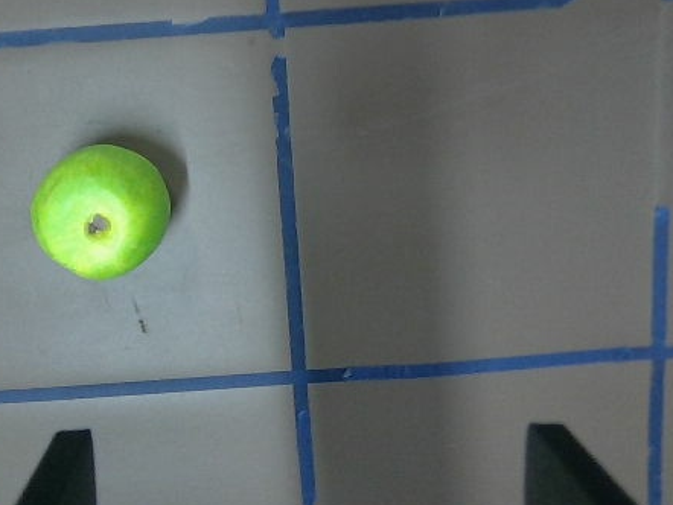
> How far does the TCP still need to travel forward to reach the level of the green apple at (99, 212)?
About 23.1 centimeters
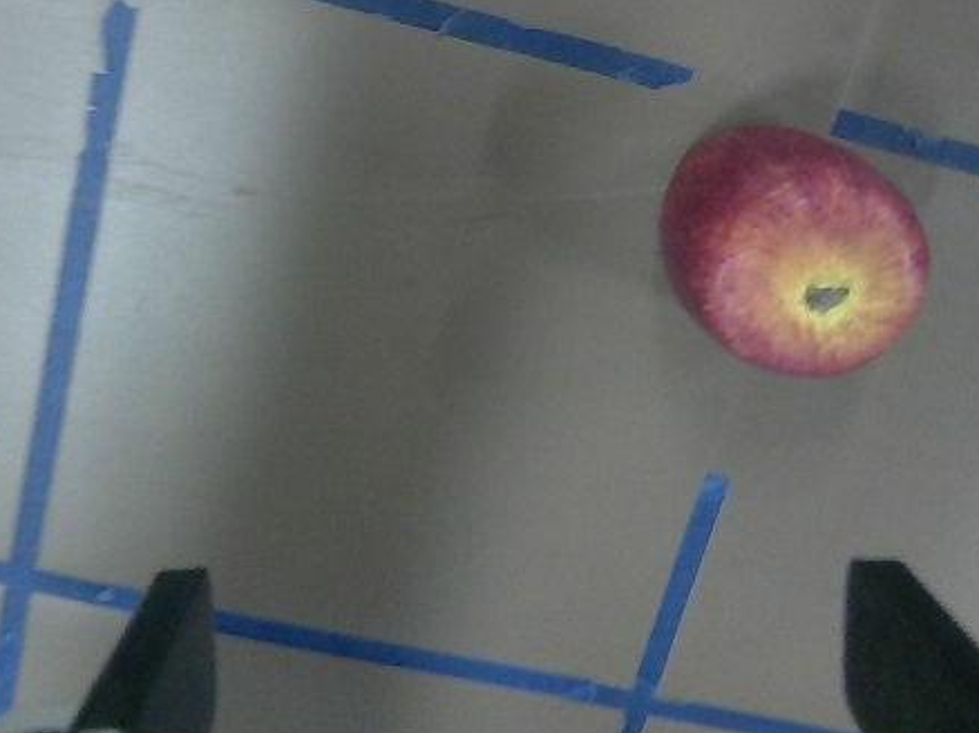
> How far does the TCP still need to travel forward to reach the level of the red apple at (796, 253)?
About 14.2 centimeters
